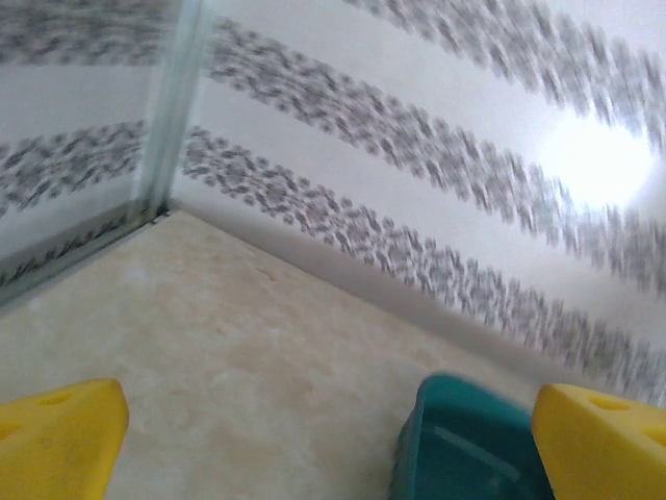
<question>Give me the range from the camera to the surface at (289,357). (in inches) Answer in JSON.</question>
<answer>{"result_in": 15.9}</answer>
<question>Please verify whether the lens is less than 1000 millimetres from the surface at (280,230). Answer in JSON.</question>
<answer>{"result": true}</answer>
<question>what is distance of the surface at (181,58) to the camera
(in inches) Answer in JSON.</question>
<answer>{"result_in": 18.3}</answer>
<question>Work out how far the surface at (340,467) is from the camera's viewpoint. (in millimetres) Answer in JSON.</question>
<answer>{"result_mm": 325}</answer>
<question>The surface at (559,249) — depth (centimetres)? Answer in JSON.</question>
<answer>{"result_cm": 48.3}</answer>
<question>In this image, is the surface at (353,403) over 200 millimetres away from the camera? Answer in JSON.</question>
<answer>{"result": true}</answer>
